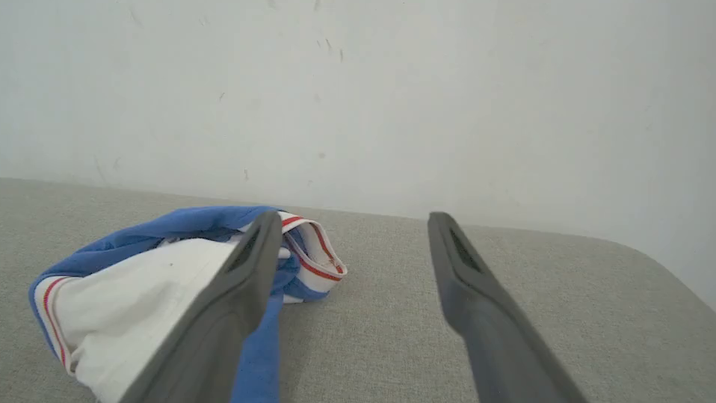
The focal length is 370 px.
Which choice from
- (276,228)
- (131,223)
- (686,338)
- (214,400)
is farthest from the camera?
(131,223)

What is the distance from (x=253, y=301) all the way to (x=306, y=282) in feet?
0.740

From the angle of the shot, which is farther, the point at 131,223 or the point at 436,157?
the point at 436,157

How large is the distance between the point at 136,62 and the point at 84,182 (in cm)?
25.9

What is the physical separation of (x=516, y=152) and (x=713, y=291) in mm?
446

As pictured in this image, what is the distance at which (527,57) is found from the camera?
1.604 feet

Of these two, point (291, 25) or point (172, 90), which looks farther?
point (172, 90)

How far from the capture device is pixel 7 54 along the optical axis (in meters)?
0.557

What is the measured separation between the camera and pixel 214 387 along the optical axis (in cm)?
7.0

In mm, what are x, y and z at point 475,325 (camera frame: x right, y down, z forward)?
(23, 24, 75)

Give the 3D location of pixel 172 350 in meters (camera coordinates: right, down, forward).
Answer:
(-0.034, 0.027, 0.068)

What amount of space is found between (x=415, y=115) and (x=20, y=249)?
1.605 ft

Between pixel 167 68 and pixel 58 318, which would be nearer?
pixel 58 318

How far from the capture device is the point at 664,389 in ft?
0.916

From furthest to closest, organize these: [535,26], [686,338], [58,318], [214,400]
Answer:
[535,26], [686,338], [58,318], [214,400]

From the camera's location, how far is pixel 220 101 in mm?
559

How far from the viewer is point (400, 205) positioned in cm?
61.5

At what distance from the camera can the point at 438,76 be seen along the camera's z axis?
0.511m

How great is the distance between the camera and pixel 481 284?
0.079 m

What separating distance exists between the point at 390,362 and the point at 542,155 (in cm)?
41.7

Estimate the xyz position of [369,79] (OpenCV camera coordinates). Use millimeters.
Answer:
(16, -176, 522)

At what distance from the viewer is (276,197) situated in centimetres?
62.8

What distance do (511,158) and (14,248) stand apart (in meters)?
0.616
